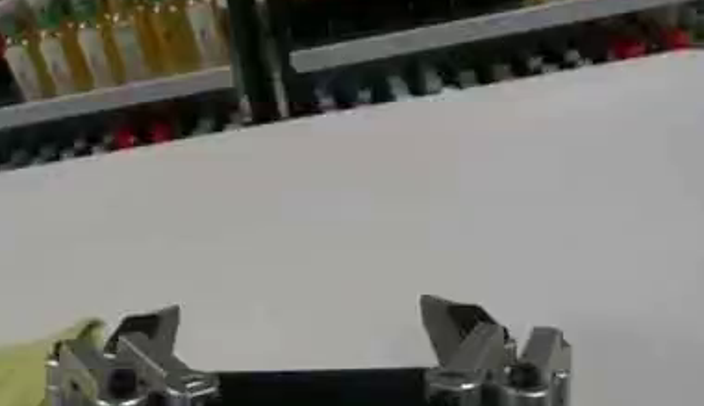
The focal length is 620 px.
> In three-dimensional space, how far apart are the spot at pixel (45,316) and the spot at pixel (610,316)? Reply in plain English.
The distance separating the spot at pixel (45,316) and the spot at pixel (610,316) is roughly 34.6 cm.
> Now find how far the spot at pixel (21,227) is from the spot at pixel (180,164). Reply in plain English.
Measured point to point, the spot at pixel (180,164) and the spot at pixel (21,227) are 15.5 cm apart.
> The spot at pixel (593,379) and the spot at pixel (588,126): which of them is farther from the lens? Reply in plain English.
Measured from the camera, the farther of the spot at pixel (593,379) and the spot at pixel (588,126) is the spot at pixel (588,126).
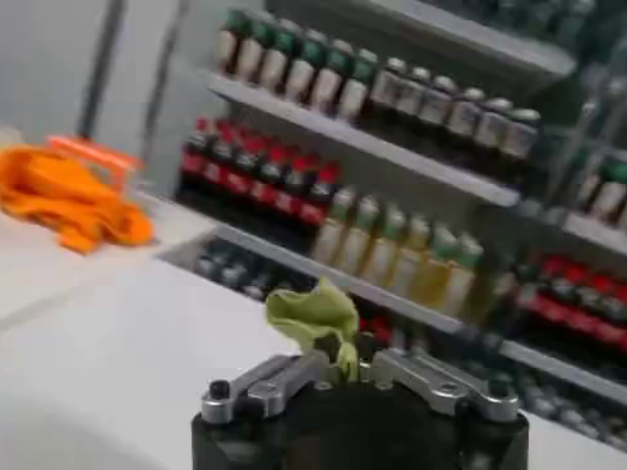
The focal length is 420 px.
> In three-dimensional space, how far apart are the spot at pixel (369,257) and the spot at pixel (271,226)? Reply in plain English.
The distance separating the spot at pixel (369,257) and the spot at pixel (271,226) is roughly 27.6 cm.
> Now find how far the spot at pixel (238,180) is from the spot at pixel (568,265). Reply in plain English.
Measured point to point, the spot at pixel (568,265) and the spot at pixel (238,180) are 91.0 cm apart.
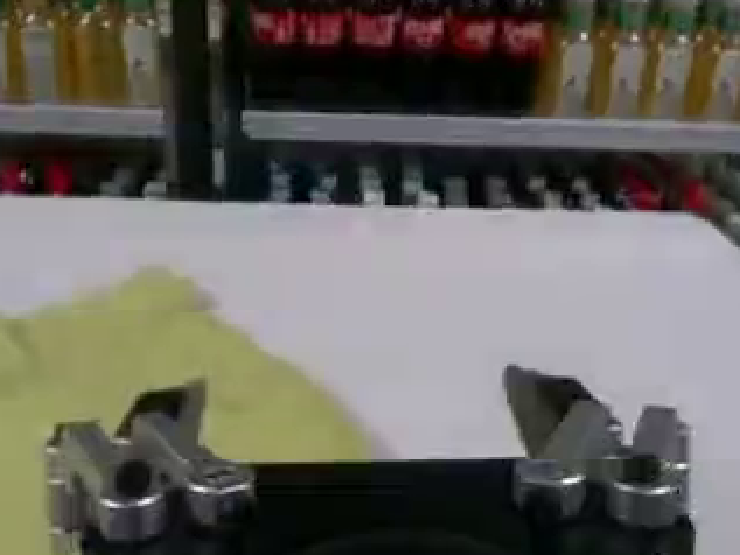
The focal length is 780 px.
> In three-dimensional space, how far apart are the spot at pixel (61,10) and the spot at pixel (38,516)? Reply in plain English.
The distance separating the spot at pixel (61,10) and the spot at pixel (38,516) is roughly 92.6 cm.
> Now find how far the spot at pixel (675,17) is from the spot at pixel (43,308). Reply in plain English.
Measured point to point, the spot at pixel (43,308) and the spot at pixel (675,17) are 94.5 cm apart.
